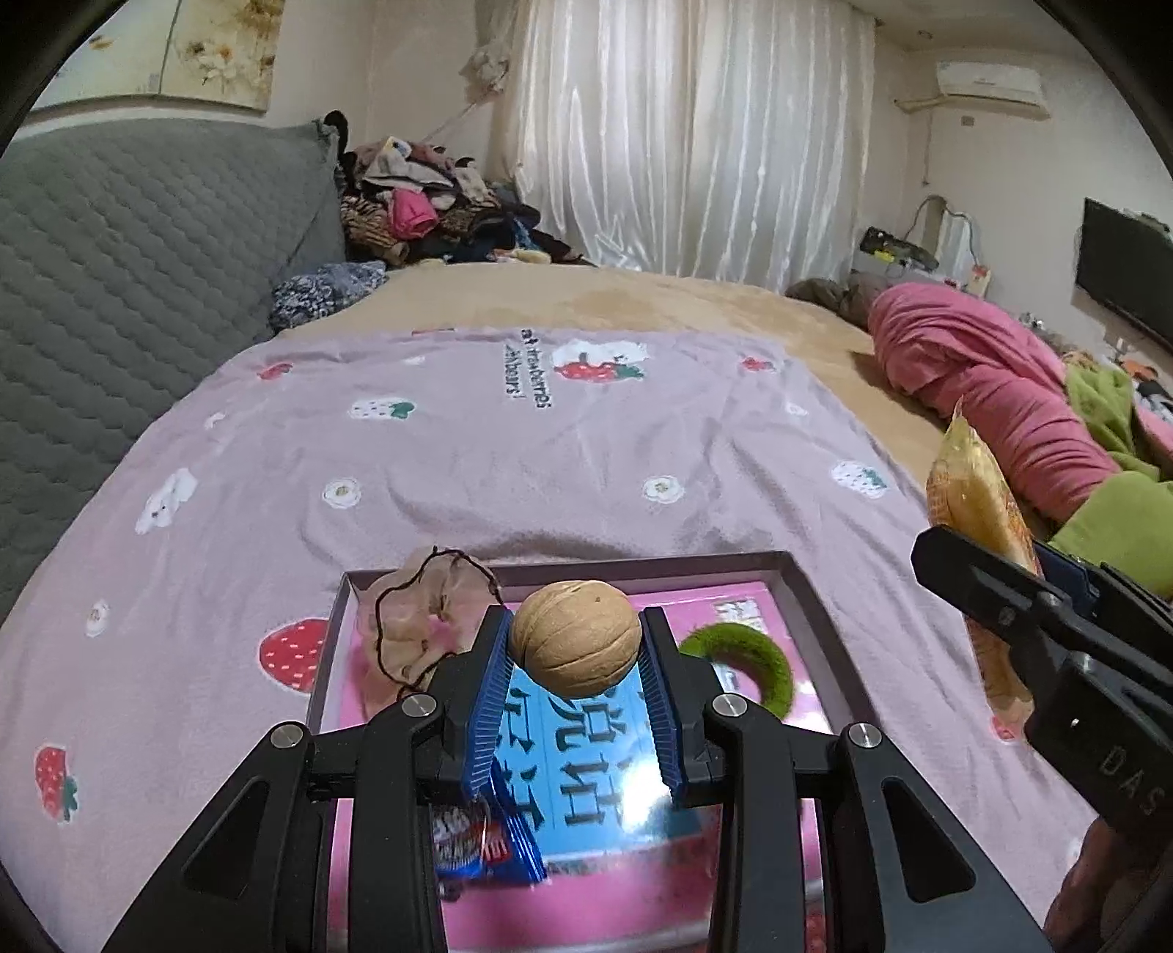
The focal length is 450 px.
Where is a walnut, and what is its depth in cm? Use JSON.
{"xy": [574, 636], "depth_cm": 10.1}
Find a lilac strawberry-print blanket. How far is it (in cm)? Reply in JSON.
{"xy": [514, 455], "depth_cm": 40.6}
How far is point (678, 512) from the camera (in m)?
0.362
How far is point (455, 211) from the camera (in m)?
1.358
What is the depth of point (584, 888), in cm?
15.6
